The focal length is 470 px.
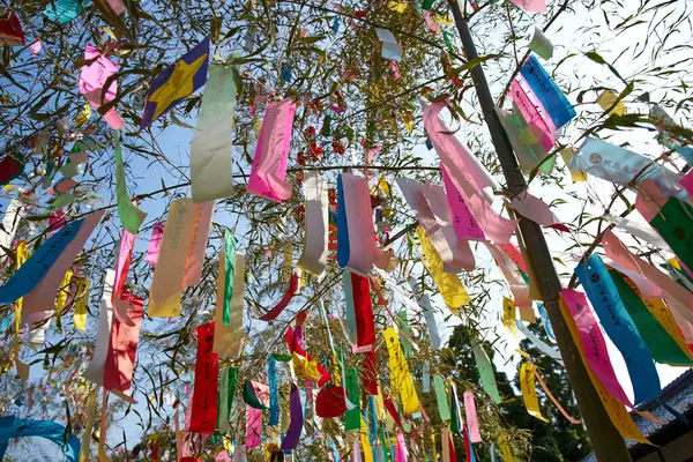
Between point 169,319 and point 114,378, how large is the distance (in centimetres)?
102

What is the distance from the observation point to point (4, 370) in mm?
2117

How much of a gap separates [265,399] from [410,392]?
25.4 inches

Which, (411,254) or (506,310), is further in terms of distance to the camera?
(411,254)

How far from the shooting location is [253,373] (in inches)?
85.4

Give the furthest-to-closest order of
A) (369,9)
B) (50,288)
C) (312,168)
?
(369,9) → (312,168) → (50,288)

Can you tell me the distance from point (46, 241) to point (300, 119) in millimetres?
936

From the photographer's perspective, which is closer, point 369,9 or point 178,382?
point 369,9

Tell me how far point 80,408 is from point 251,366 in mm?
1107

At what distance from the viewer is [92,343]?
2.37m

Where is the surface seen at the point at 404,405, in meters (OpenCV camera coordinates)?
(0.22, 0.65, 1.75)

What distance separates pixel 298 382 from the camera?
2387 millimetres

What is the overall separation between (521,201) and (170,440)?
222 centimetres

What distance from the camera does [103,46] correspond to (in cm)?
148

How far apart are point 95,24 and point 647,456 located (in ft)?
18.2

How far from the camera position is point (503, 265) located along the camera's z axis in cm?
124

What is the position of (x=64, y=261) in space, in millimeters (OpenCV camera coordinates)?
(-680, 74, 1129)

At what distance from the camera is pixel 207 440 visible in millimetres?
2074

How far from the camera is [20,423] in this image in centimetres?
150

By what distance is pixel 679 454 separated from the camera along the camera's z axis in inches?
150

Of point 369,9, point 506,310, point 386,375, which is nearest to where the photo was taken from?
point 506,310

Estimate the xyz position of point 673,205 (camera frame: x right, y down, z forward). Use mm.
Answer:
(648, -51, 929)

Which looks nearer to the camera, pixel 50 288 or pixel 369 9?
pixel 50 288
